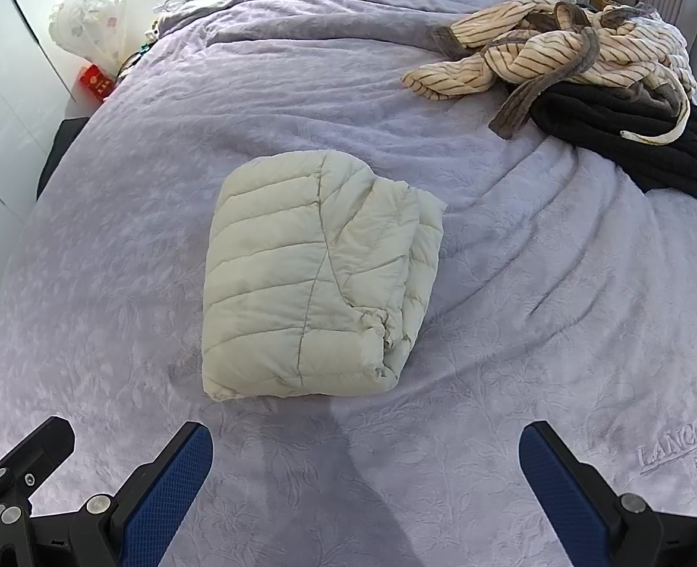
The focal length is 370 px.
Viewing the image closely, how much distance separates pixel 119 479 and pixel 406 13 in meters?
1.10

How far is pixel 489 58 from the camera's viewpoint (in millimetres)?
531

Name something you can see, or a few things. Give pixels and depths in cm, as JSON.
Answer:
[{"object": "striped cream robe", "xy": [552, 53], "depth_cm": 44.2}]

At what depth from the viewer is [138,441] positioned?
0.38m

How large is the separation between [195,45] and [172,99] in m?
0.38

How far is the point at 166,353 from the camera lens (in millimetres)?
440

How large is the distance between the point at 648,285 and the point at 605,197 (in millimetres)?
153

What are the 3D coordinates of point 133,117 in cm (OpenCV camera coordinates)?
(-59.1, -47.2, 81.1)

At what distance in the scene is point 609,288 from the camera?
377 mm

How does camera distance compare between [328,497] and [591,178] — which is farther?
[591,178]

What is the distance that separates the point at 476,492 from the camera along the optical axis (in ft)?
1.00

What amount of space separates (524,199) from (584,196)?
9.9 centimetres

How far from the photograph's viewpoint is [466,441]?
33.9 centimetres

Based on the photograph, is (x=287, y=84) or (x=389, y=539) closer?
(x=389, y=539)

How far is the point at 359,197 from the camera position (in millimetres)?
374

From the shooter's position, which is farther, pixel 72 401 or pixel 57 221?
pixel 57 221

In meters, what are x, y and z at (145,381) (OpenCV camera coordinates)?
(-0.274, 0.123, 0.425)

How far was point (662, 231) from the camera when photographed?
15.95 inches
